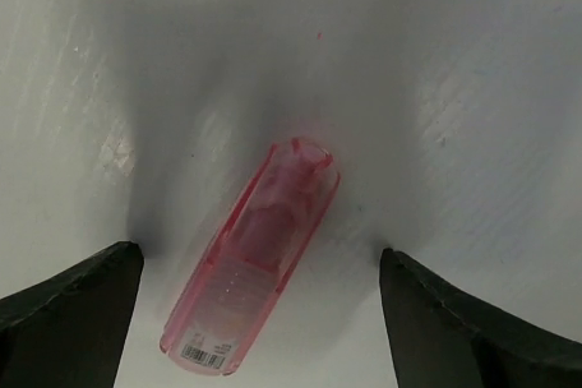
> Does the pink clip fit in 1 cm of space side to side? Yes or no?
no
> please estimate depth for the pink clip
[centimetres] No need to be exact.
14 cm
